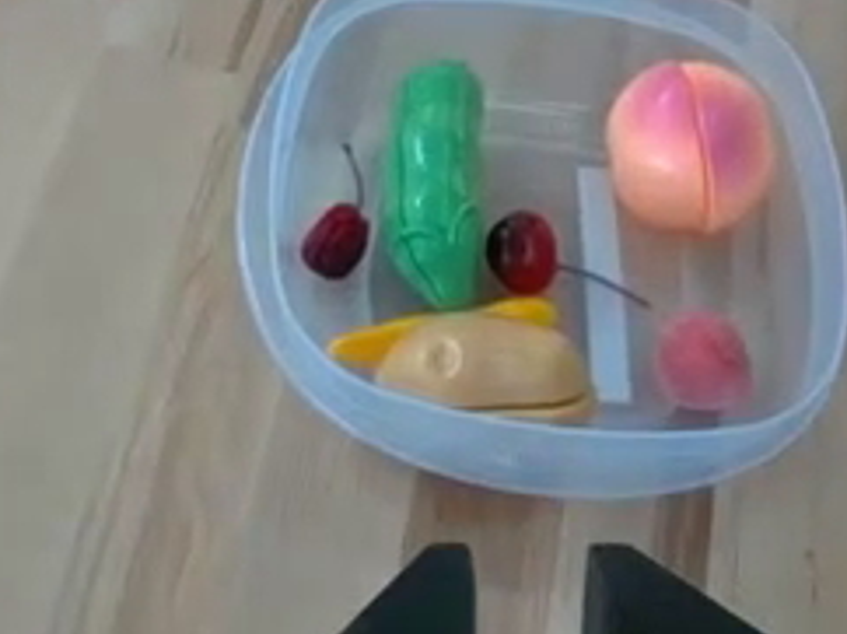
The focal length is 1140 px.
Is the peach-coloured ball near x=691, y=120 narrow enough for fingers limited to a 2 cm opening? True or false?
=> false
Which way along the image's horizontal axis does the peach-coloured ball need to go to meet the green pepper? Reply with left or right.
=> left
